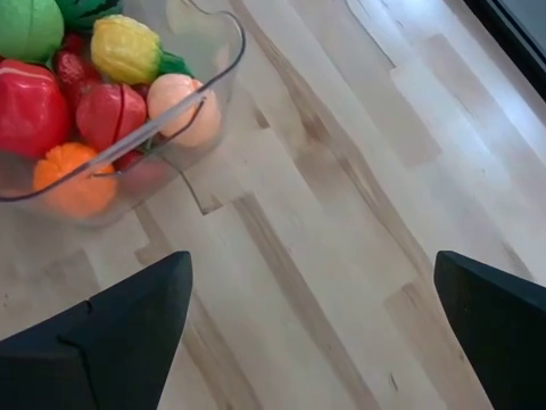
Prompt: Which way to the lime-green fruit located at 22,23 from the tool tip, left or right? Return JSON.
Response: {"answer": "left"}

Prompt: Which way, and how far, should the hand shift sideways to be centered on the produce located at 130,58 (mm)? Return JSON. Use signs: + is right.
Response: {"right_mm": -123}

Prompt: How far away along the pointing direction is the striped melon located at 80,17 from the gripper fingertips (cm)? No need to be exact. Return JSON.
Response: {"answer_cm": 21}

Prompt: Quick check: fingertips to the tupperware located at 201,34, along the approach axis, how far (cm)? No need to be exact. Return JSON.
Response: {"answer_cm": 28}

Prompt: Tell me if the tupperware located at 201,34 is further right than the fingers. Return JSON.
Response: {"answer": false}

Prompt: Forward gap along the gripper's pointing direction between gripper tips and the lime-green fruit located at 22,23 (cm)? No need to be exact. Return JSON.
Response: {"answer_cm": 18}

